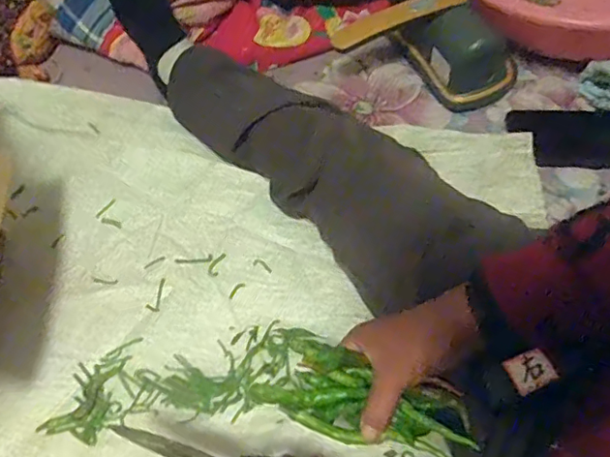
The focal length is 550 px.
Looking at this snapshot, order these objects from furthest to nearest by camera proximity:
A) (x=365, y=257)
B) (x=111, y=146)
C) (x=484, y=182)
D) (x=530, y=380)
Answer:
(x=111, y=146) > (x=484, y=182) > (x=365, y=257) > (x=530, y=380)

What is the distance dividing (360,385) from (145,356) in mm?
253

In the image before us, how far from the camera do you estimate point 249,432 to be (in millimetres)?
508

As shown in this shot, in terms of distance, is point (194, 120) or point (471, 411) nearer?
point (471, 411)

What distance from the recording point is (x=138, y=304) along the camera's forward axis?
1.926 ft

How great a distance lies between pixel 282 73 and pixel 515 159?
325 millimetres

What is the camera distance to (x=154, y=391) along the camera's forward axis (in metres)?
0.539

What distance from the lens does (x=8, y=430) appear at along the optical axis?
0.536m

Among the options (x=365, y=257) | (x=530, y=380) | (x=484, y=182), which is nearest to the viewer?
(x=530, y=380)

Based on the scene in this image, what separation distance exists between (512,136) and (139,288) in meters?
0.452

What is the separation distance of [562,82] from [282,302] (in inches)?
18.02

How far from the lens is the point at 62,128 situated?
0.698 m

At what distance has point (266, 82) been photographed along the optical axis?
2.053ft

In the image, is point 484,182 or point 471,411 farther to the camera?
point 484,182

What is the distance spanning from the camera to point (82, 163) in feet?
2.202

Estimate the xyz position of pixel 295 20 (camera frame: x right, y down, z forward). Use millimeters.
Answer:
(-13, -289, 745)

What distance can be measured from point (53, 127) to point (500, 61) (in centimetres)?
57.6

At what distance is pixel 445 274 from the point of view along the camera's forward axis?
1.465 feet

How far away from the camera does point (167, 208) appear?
0.637 metres

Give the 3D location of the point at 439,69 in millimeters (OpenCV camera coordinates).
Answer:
(169, -201, 677)

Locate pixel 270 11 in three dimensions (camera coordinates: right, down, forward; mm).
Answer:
(-47, -298, 735)

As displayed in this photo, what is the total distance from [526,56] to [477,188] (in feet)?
0.726
